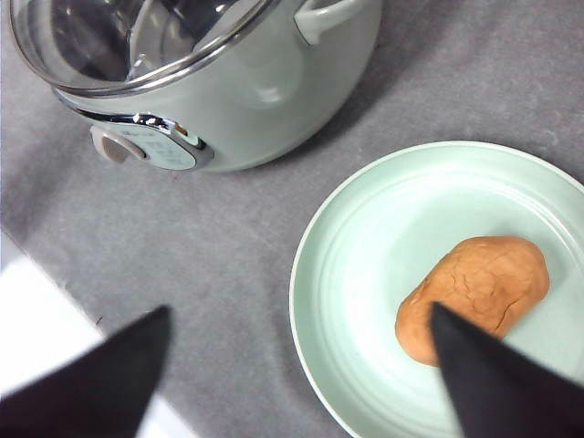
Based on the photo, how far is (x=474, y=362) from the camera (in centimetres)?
9.8

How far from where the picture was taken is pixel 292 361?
11.67 inches

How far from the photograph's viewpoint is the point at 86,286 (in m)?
0.379

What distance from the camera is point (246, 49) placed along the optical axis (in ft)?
0.726

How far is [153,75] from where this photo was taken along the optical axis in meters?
0.229

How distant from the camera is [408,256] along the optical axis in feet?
0.934

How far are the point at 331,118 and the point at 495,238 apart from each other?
0.148 m

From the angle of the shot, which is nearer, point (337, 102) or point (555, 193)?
point (555, 193)

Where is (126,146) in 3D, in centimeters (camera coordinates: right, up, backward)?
(-11.7, 4.8, -28.0)

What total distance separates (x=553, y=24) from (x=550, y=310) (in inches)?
7.97

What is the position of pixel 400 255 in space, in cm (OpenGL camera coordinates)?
(7.0, -2.6, -28.7)

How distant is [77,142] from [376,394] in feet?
1.247

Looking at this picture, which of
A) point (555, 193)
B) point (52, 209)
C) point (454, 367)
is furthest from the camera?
point (52, 209)

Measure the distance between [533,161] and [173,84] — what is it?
215 mm

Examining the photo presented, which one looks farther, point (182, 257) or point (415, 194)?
point (182, 257)

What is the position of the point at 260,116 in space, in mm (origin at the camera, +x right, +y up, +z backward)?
(-25, 65, -265)

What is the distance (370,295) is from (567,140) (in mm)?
165

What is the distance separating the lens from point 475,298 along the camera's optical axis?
0.213 meters

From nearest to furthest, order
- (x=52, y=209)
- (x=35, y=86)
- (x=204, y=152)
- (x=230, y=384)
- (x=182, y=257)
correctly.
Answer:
1. (x=204, y=152)
2. (x=230, y=384)
3. (x=182, y=257)
4. (x=52, y=209)
5. (x=35, y=86)

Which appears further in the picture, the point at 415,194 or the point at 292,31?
the point at 415,194

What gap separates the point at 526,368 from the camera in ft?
0.284

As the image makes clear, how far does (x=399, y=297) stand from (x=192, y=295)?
0.547 ft

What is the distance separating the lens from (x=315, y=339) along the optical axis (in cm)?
28.0
